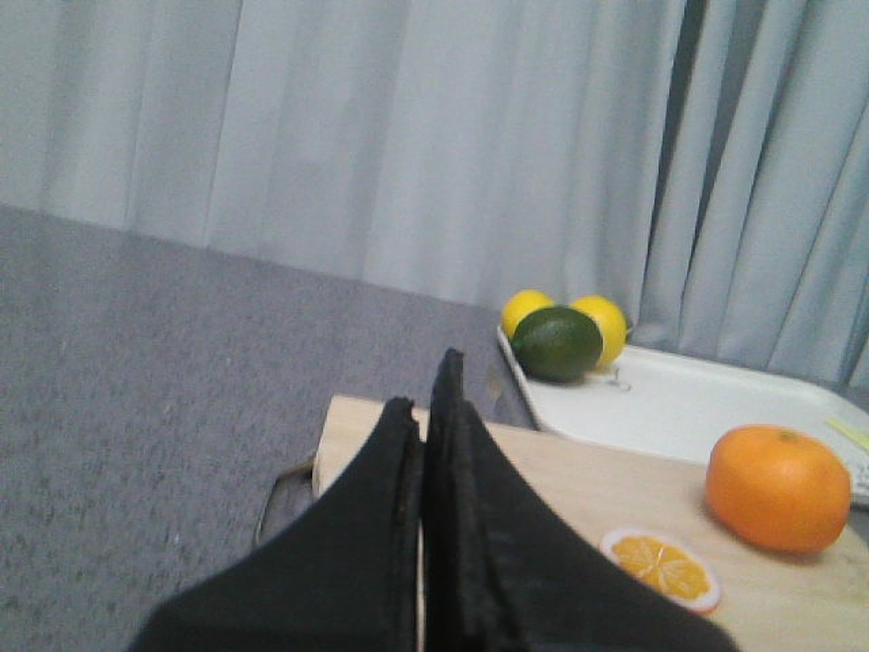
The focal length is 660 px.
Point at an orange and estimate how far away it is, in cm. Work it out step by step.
Location: (777, 485)
Opposite edges: (765, 548), (791, 430)
Span in pixels = √((791 − 765)² + (548 − 430)²) = 121 px
True span ≈ 6.7 cm
Distance = focal length × true span / span in pixels = 660 × 6.7 / 121 = 36.5 cm
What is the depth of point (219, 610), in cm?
5.3
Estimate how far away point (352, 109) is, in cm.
73.3
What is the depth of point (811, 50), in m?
0.736
